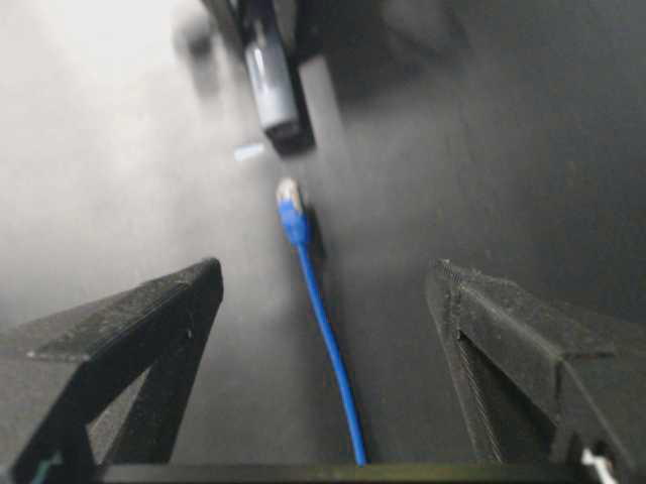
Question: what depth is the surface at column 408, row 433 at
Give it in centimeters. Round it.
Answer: Maybe 31cm.

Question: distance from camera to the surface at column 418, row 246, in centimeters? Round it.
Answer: Looks like 34cm.

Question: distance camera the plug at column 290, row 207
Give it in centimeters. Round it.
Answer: Maybe 34cm.

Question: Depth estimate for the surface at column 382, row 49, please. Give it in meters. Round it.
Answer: About 0.38m from the camera.

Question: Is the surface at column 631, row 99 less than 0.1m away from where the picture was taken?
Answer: No

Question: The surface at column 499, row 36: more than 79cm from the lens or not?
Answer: No

